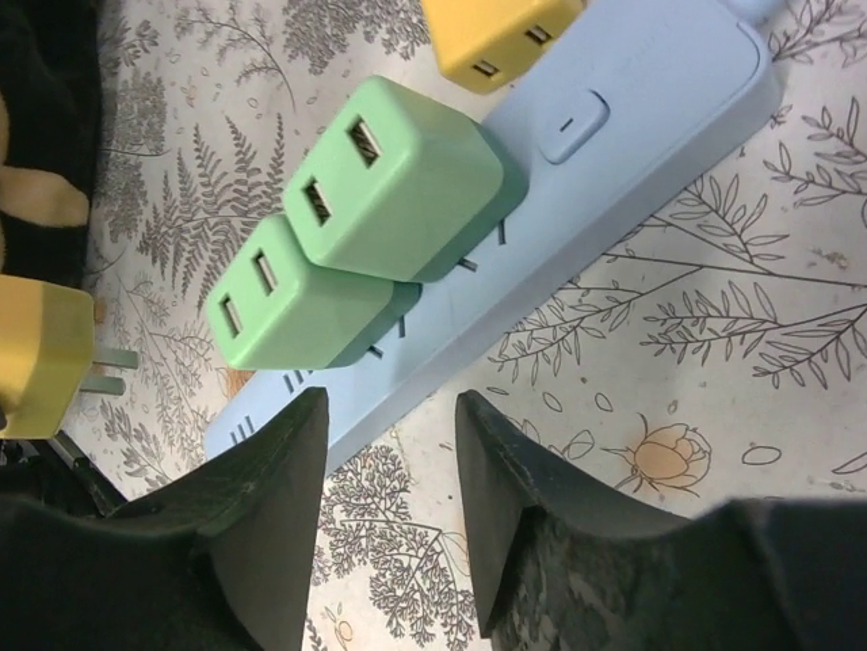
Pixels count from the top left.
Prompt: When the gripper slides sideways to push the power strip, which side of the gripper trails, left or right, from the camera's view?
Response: Left

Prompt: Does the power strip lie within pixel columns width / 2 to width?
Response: Yes

